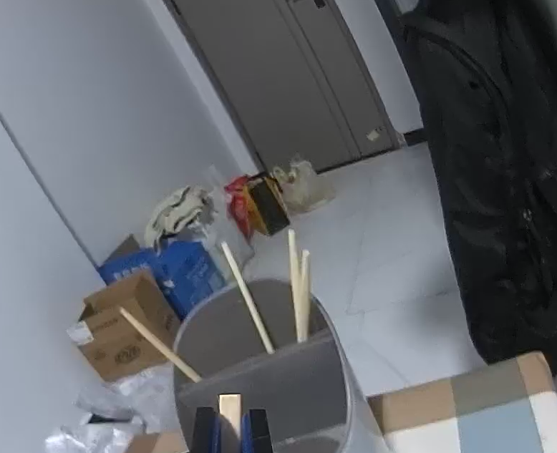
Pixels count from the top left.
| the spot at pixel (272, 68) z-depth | 7.9 feet |
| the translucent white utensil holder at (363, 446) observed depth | 0.7 feet |
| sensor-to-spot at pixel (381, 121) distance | 7.9 feet |
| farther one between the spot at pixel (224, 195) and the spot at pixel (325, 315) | the spot at pixel (224, 195) |
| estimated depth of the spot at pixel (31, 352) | 3.5 feet |
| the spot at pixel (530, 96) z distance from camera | 1.0 feet |
